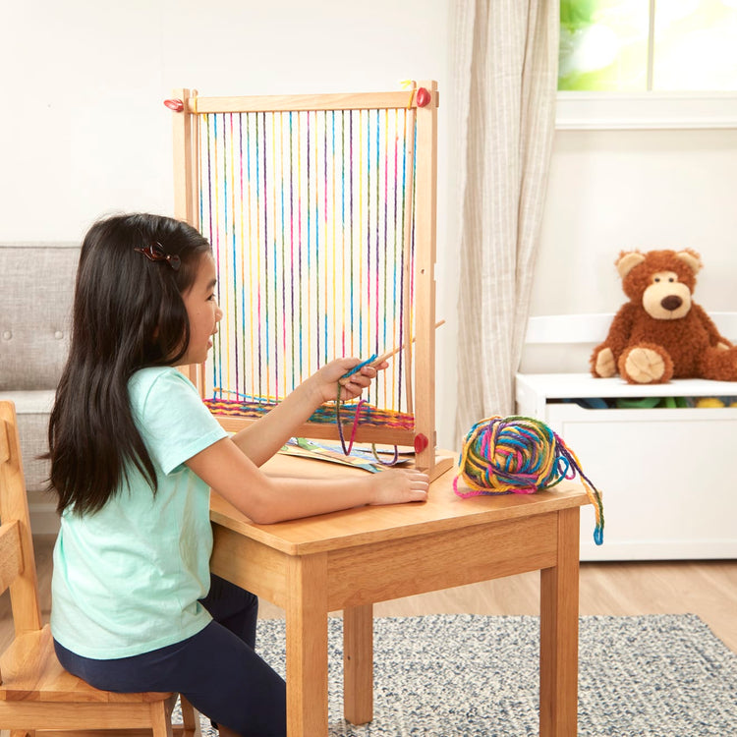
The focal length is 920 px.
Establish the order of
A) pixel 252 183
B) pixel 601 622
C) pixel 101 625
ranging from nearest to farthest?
pixel 101 625
pixel 252 183
pixel 601 622

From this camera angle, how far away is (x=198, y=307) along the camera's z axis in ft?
4.15

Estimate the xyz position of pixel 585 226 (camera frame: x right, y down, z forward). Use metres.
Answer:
(0.71, -0.47, 3.04)

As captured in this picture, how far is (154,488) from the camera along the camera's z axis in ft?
3.86

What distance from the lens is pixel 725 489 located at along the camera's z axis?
2.69 m

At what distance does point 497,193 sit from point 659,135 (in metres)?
0.62

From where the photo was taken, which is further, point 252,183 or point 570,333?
point 570,333

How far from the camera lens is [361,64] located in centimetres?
291

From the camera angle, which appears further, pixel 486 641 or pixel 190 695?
pixel 486 641

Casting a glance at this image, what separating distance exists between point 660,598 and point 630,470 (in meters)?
0.39

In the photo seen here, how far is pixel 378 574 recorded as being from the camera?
1.14 meters

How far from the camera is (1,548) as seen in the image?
4.06 feet

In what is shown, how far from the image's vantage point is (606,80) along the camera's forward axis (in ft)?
10.0

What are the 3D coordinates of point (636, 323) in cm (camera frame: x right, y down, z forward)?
(85, -14, 294)

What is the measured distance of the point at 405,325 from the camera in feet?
4.63

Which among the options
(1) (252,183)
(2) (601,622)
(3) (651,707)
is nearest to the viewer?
(1) (252,183)

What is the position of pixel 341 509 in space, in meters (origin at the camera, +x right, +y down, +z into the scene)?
(-0.04, 0.19, 1.22)

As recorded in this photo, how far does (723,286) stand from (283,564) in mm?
2415

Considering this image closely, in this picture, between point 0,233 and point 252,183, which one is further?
point 0,233

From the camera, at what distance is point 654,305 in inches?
112

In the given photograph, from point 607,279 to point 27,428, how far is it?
1866 millimetres

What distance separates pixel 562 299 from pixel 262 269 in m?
1.75

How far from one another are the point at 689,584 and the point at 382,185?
5.48 feet
